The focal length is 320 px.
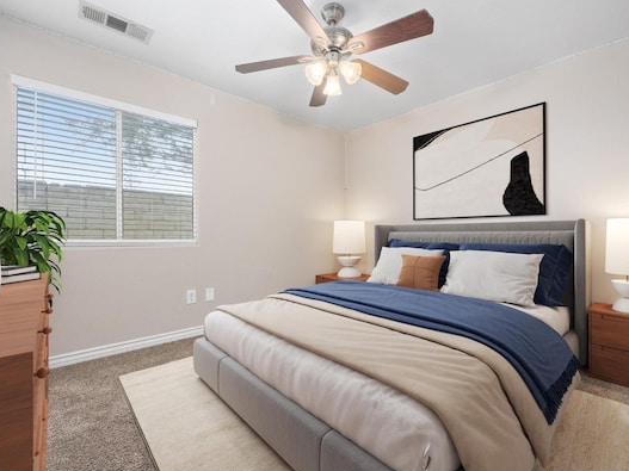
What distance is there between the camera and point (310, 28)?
6.09 ft

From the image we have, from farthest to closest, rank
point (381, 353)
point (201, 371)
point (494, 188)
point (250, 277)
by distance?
1. point (250, 277)
2. point (494, 188)
3. point (201, 371)
4. point (381, 353)

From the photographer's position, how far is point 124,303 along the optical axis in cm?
295

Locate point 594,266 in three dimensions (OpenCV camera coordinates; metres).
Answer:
(2.29, 0.25, 2.46)

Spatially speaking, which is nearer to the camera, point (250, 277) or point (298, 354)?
point (298, 354)

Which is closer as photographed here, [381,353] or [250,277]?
[381,353]

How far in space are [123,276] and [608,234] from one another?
3892 mm

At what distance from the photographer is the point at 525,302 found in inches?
85.5

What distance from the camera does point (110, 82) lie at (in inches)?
113

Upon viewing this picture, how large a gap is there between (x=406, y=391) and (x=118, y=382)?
7.29 ft

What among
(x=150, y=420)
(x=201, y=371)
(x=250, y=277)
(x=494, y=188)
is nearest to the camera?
(x=150, y=420)

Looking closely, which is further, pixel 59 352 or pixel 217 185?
pixel 217 185

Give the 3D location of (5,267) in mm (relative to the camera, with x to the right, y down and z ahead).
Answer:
(-1618, 169, 1796)

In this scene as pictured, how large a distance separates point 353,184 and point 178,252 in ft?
8.16

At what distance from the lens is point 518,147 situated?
9.42ft

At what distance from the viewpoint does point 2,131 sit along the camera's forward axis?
2.45 m

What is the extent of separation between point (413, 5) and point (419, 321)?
2.01 metres

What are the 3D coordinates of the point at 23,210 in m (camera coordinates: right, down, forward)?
(-2.18, -0.19, 2.56)

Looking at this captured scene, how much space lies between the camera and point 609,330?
2127 mm

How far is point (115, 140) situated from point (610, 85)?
163 inches

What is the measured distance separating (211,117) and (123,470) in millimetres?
3008

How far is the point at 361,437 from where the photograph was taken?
1129 mm

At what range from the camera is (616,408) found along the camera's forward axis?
1820 millimetres
